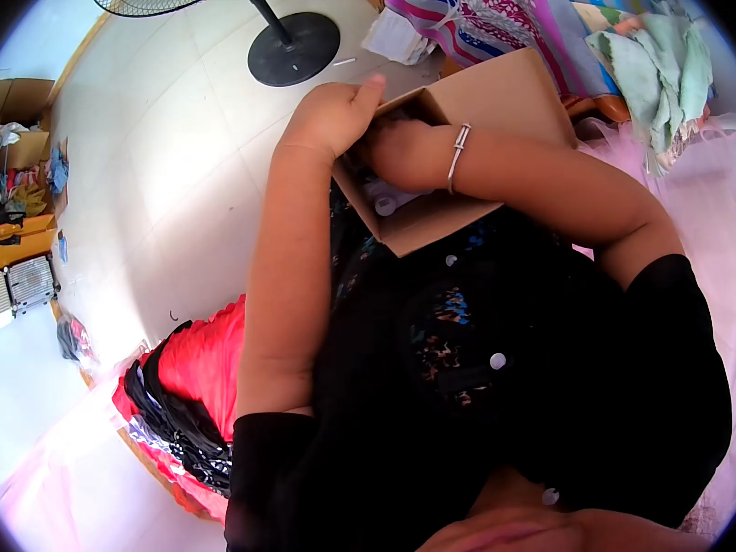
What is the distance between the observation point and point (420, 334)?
17.0 cm

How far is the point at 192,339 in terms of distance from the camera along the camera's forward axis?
2.298ft

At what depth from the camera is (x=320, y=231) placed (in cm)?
23.2

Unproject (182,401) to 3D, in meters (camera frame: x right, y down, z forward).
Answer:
(-0.587, 0.391, 0.688)

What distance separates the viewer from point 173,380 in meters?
0.705

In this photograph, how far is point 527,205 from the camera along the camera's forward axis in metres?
0.216

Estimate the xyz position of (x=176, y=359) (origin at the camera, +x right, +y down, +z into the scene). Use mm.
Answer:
(-577, 247, 686)

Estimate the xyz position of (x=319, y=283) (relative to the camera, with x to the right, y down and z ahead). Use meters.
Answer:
(-0.040, 0.006, 0.231)

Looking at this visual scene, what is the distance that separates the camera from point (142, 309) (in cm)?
122.2

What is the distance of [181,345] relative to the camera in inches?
27.98

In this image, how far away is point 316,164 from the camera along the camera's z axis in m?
0.222

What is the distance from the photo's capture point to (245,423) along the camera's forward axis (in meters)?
0.194
